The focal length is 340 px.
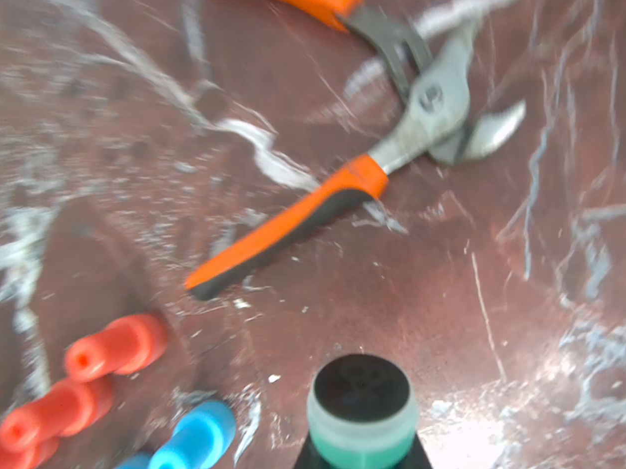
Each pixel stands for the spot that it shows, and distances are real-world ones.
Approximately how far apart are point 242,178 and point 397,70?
3.79 inches

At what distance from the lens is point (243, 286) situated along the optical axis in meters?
0.186

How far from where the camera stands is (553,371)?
0.148m

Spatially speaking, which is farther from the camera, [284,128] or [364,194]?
[284,128]

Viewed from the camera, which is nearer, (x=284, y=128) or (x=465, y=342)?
(x=465, y=342)

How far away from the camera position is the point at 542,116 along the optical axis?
155 millimetres

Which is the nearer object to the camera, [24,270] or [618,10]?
[618,10]

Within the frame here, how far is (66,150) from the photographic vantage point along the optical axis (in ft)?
0.705

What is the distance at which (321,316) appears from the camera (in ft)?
0.577

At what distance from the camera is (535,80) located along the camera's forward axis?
0.157 metres

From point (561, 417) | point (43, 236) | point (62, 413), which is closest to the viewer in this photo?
point (561, 417)

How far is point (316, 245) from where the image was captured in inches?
7.03

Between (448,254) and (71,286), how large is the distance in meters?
0.209

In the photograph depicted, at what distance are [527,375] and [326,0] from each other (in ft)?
0.647

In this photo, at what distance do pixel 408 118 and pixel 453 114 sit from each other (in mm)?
21

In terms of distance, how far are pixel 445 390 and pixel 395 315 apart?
4.3cm

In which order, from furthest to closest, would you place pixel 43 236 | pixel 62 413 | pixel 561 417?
1. pixel 43 236
2. pixel 62 413
3. pixel 561 417

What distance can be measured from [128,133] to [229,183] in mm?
66

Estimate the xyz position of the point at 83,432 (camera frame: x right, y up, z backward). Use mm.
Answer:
(-125, -103, -203)

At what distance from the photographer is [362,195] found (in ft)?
0.519

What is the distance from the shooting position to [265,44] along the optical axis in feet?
0.626

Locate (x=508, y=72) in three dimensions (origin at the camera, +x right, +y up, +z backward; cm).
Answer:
(9.9, 7.7, -16.0)

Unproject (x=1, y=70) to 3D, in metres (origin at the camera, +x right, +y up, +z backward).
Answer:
(-0.180, 0.089, -0.228)
